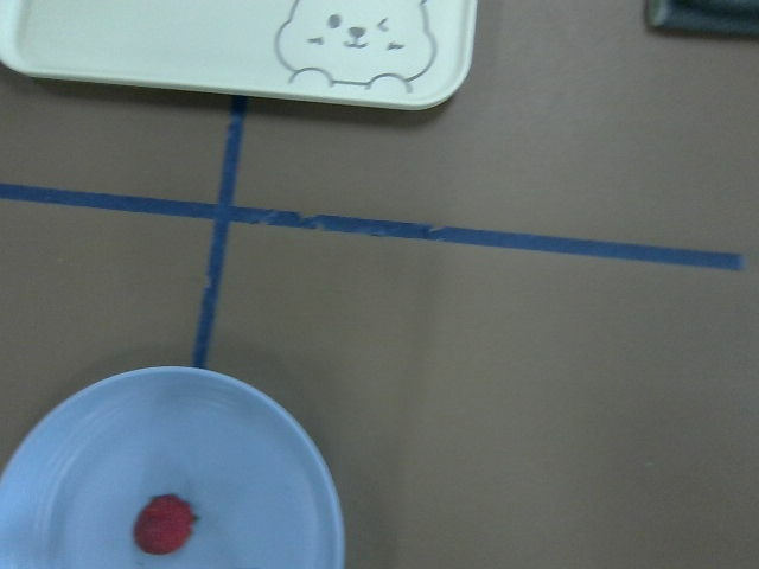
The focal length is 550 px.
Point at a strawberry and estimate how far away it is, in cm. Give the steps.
Location: (164, 520)
Endpoints: (141, 511), (185, 540)
Size in the image = √((185 − 141)² + (540 − 511)²) = 53 px
Physical size ≈ 3.1 cm
Depth = focal length × physical size ÷ size in the image = 550 × 3.1 ÷ 53 = 32.2 cm
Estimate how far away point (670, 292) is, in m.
0.34
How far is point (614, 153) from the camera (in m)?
0.35
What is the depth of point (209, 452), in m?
0.33
